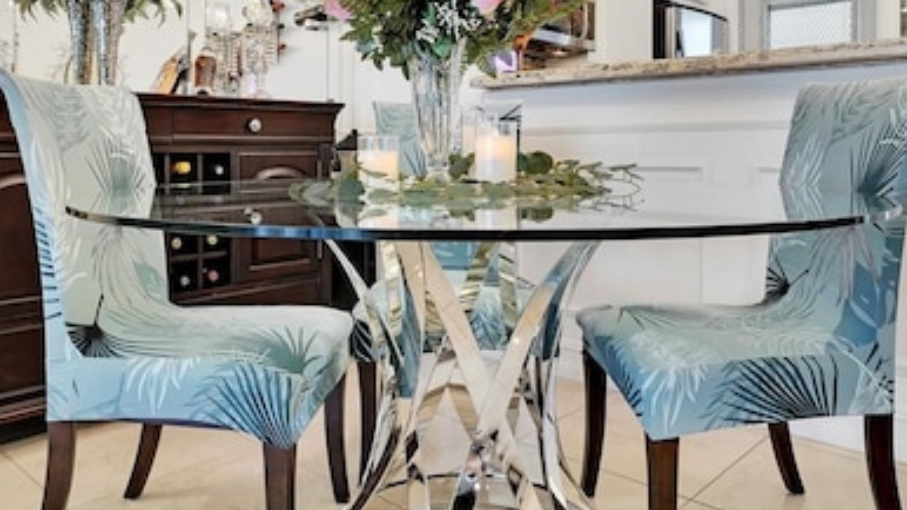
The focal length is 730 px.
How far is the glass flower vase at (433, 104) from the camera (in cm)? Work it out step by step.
Edge pixels: (426, 54), (445, 177)
Real size ≈ 27.0 cm
Size in pixels = √((445 − 426)² + (177 − 54)²) = 124 px
Distance = focal length × real size / size in pixels = 730 × 27.0 / 124 = 159.0 cm
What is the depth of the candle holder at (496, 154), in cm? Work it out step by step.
Edge pixels: (496, 116), (496, 183)
Real size ≈ 13.8 cm
Size in pixels = 183 − 116 = 67 px
Distance = focal length × real size / size in pixels = 730 × 13.8 / 67 = 150.4 cm
